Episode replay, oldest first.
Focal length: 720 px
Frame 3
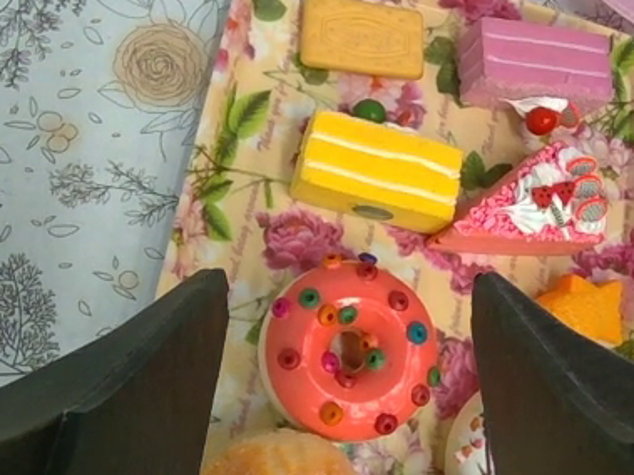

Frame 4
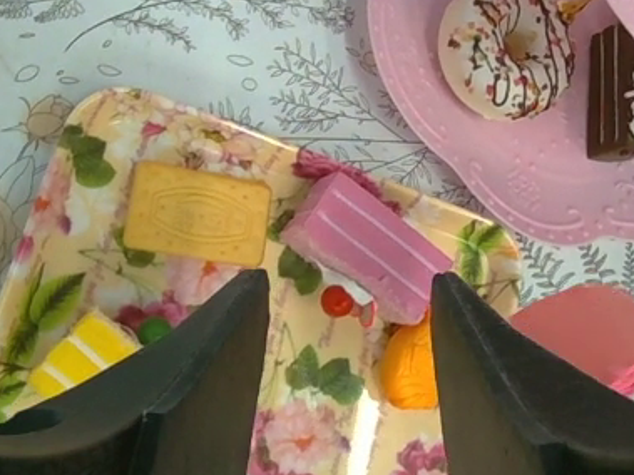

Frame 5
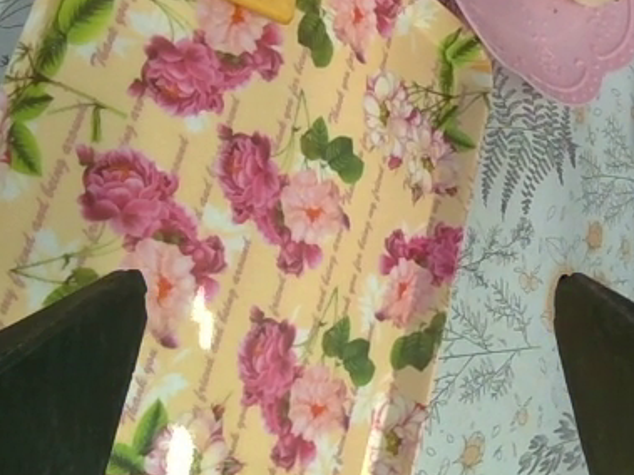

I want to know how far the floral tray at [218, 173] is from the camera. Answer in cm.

From the viewpoint of this photo, the floral tray at [218, 173] is 26.7 cm away.

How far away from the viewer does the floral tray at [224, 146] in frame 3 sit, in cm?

Seen from the camera, the floral tray at [224, 146] in frame 3 lies at a depth of 30.3 cm.

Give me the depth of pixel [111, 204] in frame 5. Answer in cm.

The photo places pixel [111, 204] in frame 5 at a depth of 24.2 cm.

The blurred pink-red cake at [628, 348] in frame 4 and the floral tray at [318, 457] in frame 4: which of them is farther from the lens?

Between the blurred pink-red cake at [628, 348] in frame 4 and the floral tray at [318, 457] in frame 4, the object deeper in the scene is the floral tray.

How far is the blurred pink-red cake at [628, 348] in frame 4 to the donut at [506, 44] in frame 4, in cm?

As the crow flies, the blurred pink-red cake at [628, 348] in frame 4 to the donut at [506, 44] in frame 4 is 20.0 cm.

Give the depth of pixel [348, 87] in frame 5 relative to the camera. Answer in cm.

The camera is separated from pixel [348, 87] in frame 5 by 31.0 cm.

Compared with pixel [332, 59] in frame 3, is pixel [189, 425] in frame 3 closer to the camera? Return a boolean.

true

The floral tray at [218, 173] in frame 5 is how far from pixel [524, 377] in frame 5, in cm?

The floral tray at [218, 173] in frame 5 lies at a distance from pixel [524, 377] in frame 5 of about 23.3 cm.

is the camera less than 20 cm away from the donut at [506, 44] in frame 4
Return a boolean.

false

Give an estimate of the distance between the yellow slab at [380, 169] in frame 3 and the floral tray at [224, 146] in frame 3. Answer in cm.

The distance separating the yellow slab at [380, 169] in frame 3 and the floral tray at [224, 146] in frame 3 is roughly 6.7 cm.

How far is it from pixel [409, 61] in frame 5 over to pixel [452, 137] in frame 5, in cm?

Pixel [452, 137] in frame 5 lies at a distance from pixel [409, 61] in frame 5 of about 4.6 cm.

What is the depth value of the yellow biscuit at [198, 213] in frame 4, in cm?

The distance between the lens and the yellow biscuit at [198, 213] in frame 4 is 29.1 cm.

